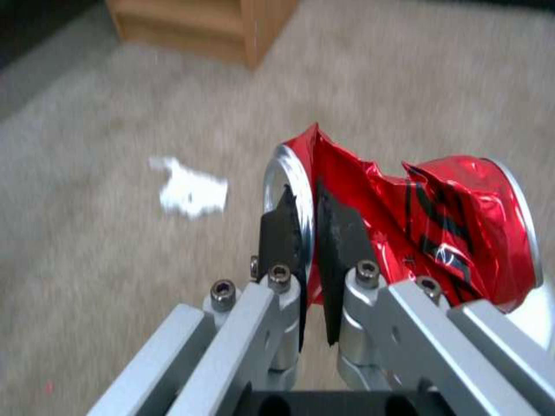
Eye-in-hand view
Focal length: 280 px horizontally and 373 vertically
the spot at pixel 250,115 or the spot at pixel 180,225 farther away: the spot at pixel 250,115
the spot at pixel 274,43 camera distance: 697 millimeters
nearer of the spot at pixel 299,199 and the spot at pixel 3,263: the spot at pixel 299,199
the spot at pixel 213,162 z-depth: 500 millimeters
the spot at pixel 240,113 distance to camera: 564 millimeters
